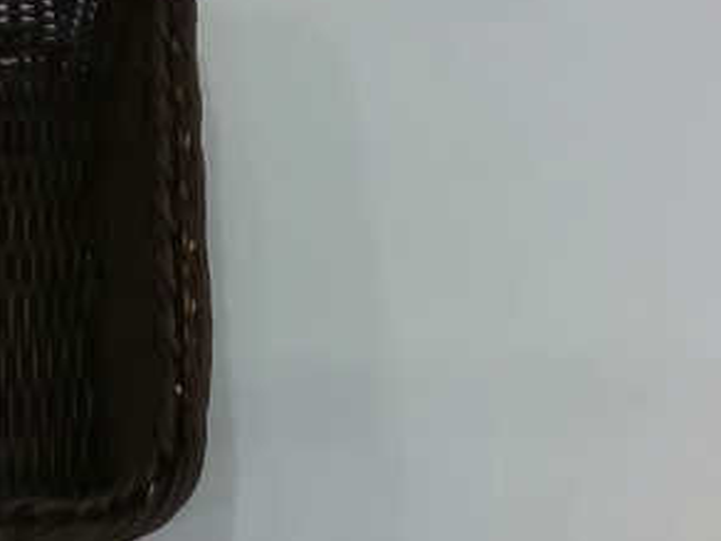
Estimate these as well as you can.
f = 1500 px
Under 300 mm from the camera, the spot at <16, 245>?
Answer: no
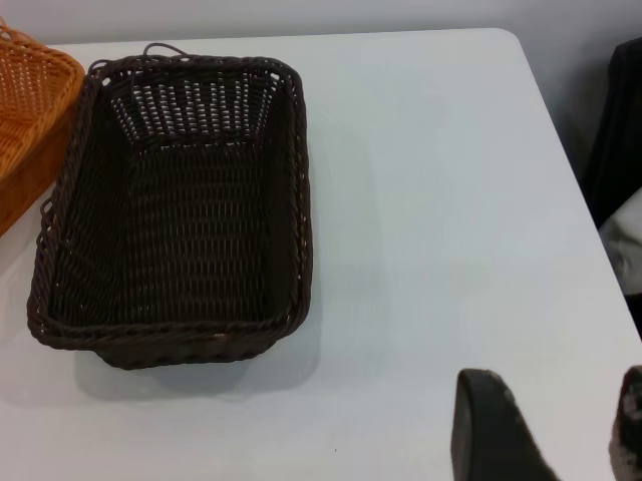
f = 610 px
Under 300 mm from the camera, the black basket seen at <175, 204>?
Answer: no
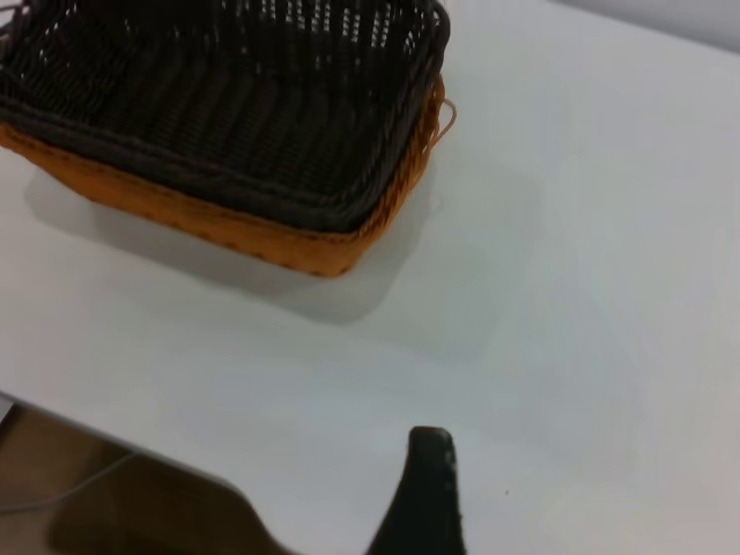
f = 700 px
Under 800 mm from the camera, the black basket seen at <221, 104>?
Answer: yes
